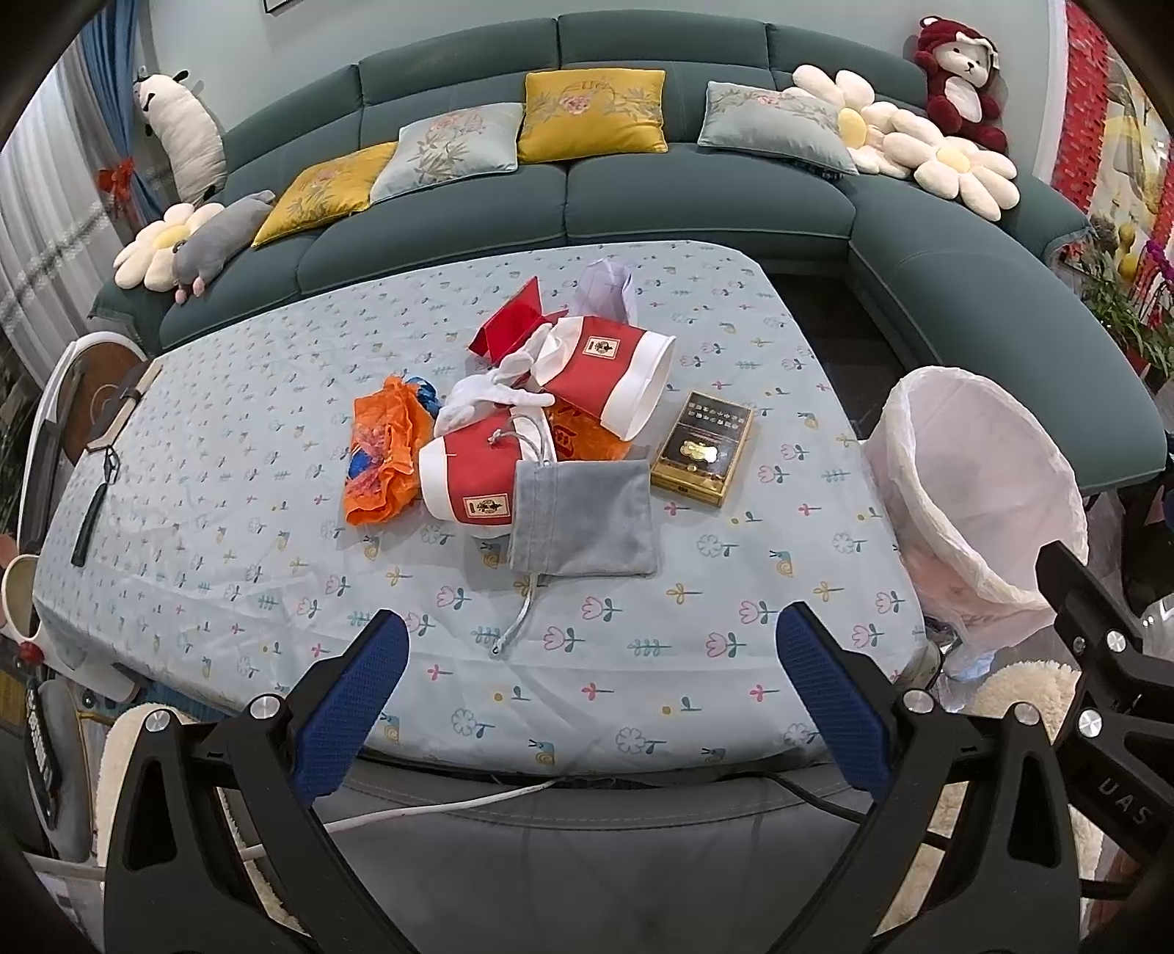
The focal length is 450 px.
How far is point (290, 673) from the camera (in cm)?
24.9
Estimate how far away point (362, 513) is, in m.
0.303
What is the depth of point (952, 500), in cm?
40.8
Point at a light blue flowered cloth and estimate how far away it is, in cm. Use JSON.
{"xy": [219, 469], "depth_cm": 38.0}
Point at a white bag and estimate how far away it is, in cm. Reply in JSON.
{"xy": [975, 492], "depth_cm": 37.9}
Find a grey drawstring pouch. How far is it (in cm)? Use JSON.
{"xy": [582, 518], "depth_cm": 27.8}
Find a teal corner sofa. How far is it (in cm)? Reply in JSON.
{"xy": [587, 191], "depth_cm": 87.0}
